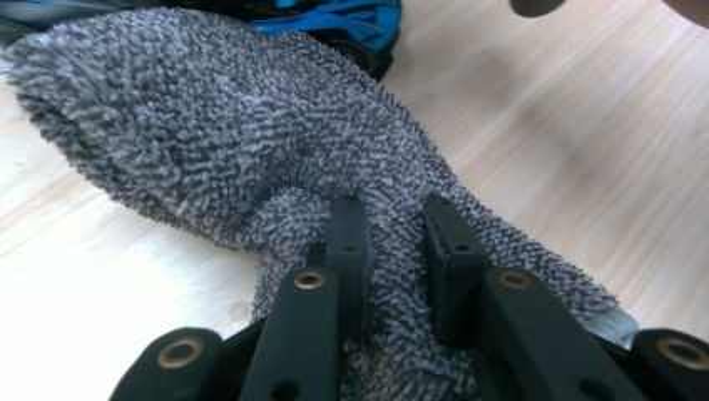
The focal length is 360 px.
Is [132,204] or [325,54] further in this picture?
[325,54]

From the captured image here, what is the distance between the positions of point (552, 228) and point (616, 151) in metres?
0.059

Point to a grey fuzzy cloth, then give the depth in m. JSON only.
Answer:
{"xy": [208, 142], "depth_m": 0.082}

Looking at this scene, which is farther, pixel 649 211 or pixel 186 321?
pixel 649 211

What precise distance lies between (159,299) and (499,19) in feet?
0.650

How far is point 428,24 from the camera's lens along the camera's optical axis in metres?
0.175

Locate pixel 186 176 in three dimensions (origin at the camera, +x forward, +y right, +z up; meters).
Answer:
(0.081, -0.038, 0.006)

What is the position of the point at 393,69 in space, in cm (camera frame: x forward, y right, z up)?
(16.1, 1.7, 5.9)

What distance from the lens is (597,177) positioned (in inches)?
6.52

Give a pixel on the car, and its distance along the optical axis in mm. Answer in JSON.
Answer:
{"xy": [335, 20], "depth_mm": 132}

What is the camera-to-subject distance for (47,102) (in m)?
0.075

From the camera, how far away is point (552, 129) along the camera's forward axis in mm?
169

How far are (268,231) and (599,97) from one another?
18.2 centimetres

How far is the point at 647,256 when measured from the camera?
15.7 cm

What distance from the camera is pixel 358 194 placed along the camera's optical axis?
0.097 m

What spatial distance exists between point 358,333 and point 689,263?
169 millimetres

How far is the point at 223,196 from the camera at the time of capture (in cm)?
8.4

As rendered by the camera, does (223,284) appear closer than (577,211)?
Yes

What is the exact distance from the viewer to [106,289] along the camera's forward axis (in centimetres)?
11.1
